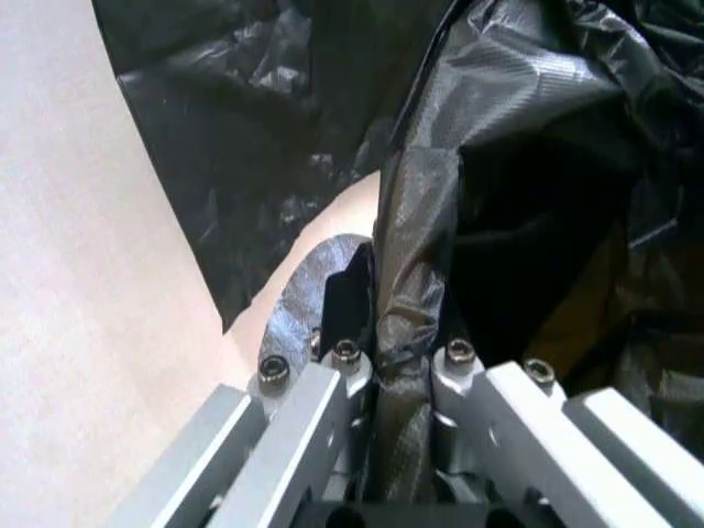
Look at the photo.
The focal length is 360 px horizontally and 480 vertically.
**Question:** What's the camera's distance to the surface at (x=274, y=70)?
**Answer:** 26.0 cm.

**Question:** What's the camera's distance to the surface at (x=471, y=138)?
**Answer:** 11.3 cm.

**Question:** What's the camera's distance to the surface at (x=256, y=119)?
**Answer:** 24.9 cm.

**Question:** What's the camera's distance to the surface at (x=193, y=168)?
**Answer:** 20.2 cm.

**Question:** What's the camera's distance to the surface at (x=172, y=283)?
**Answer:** 28.6 cm.

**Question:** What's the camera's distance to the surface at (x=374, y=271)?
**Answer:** 11.3 cm.

